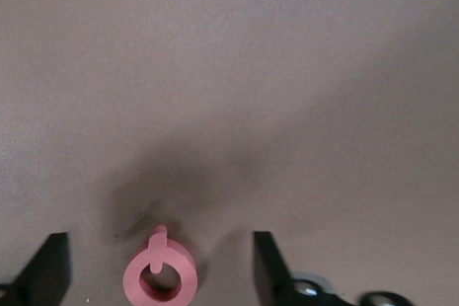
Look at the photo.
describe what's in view A plain greyish-brown surface fills most of the frame, with soft shadows across it. Near the bottom there's a pink ring-shaped piece with a short bar across its top, and black gripper fingers sit on either side of it.
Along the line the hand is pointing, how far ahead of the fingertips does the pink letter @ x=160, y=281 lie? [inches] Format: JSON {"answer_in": 0.4}
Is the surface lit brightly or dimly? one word Dimly
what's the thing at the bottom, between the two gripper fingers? It's a pink ring with a short bar crossing its top edge, shaped like a letter Q.
